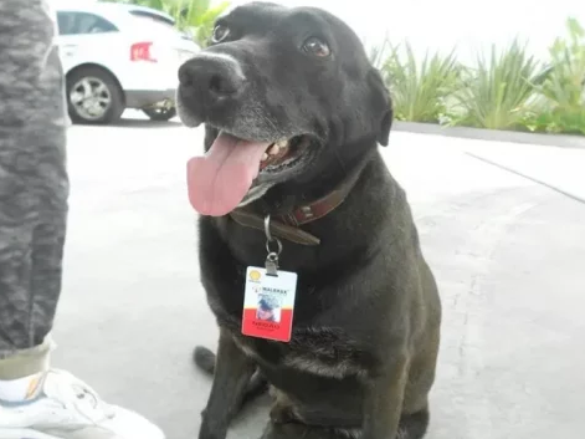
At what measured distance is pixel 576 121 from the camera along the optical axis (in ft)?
15.4

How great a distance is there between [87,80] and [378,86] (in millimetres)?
5595

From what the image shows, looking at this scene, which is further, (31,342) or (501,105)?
(501,105)

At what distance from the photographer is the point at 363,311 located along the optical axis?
1.05 m

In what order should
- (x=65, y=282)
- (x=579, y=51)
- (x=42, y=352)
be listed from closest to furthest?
(x=42, y=352), (x=65, y=282), (x=579, y=51)

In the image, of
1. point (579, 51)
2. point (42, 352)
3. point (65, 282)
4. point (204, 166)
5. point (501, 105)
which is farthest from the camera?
point (501, 105)

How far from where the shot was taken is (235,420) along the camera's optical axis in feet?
4.64

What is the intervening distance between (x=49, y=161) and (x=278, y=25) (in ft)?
1.47

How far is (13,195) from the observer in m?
1.10

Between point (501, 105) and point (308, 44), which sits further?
point (501, 105)

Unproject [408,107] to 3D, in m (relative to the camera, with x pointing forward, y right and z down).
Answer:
(5.92, 1.06, -1.02)

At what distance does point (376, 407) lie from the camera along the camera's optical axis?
3.58 ft

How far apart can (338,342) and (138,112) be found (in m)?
6.69

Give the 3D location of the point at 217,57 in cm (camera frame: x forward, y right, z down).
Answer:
(99, -11, -24)

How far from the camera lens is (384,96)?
118 cm

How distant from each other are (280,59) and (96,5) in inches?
236

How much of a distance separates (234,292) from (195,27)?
7.14 meters

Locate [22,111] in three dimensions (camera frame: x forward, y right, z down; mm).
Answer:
(1081, -434, -175)

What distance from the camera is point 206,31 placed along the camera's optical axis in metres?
7.56

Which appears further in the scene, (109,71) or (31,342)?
(109,71)

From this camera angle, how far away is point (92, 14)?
6388 millimetres

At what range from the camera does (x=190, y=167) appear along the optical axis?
41.5 inches

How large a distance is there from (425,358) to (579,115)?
4006 millimetres
